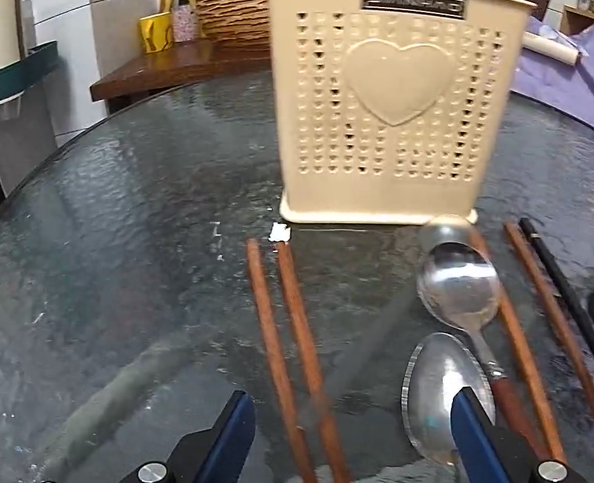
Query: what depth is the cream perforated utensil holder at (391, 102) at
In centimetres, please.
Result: approx. 20 centimetres
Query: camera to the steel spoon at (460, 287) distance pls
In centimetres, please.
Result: approx. 18 centimetres
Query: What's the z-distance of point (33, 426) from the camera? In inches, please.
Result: approx. 6 inches
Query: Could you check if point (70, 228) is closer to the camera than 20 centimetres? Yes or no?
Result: no
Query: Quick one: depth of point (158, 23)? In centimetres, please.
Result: approx. 89 centimetres
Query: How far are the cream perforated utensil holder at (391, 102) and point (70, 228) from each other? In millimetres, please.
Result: approx. 254 millimetres
